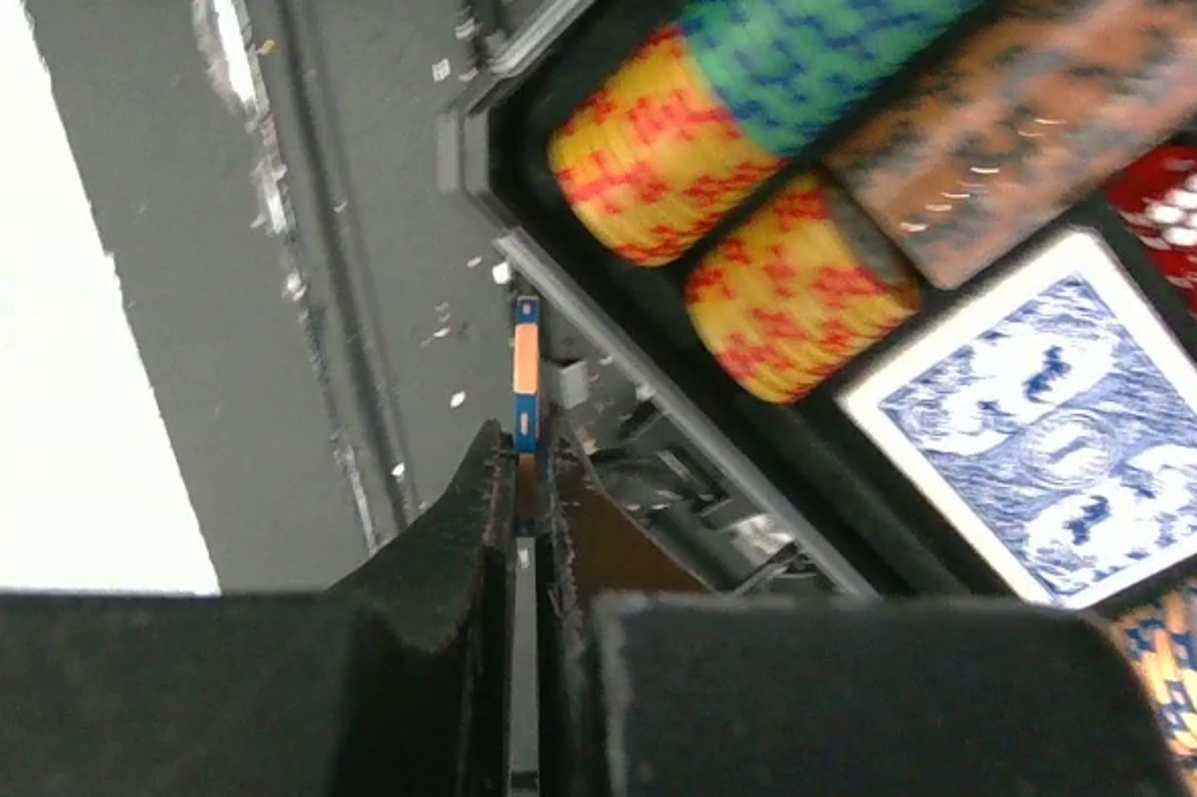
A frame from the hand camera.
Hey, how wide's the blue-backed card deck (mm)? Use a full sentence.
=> From the image, the width of the blue-backed card deck is estimated at 66 mm.
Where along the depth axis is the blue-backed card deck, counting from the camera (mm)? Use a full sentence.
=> The camera's distance to the blue-backed card deck comes out to 209 mm.
